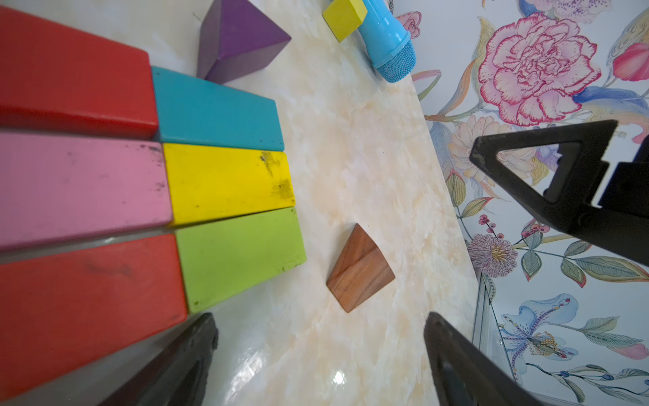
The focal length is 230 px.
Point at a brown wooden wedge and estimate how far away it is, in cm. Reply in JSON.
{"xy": [360, 269], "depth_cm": 15.3}
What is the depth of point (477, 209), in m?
0.451
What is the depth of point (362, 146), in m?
0.226
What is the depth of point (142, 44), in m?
0.102
